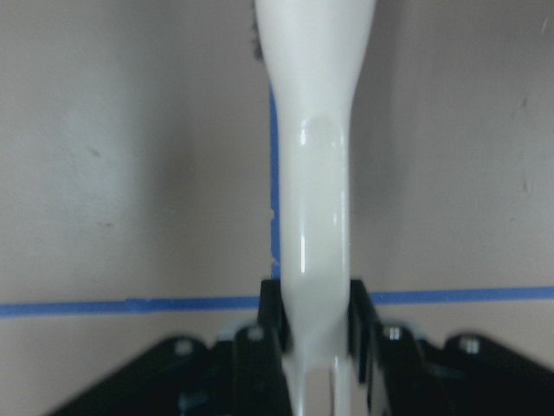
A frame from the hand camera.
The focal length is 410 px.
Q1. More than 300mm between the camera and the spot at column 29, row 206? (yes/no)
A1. no

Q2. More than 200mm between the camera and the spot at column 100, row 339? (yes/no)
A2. yes

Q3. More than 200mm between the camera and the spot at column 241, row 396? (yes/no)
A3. no

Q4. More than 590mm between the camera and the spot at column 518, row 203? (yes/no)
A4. no

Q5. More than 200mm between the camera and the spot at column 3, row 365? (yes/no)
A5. yes

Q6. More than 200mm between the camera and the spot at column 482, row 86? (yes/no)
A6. yes

